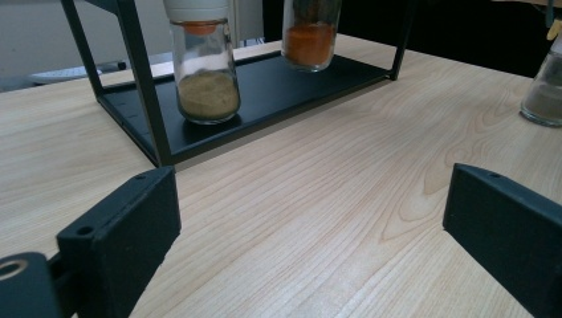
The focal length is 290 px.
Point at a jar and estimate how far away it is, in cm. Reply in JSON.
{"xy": [202, 49], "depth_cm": 28.3}
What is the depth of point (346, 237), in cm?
21.5
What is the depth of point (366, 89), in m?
0.46
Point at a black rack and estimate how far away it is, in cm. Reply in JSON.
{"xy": [281, 92], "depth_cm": 41.2}
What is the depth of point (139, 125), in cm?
32.7
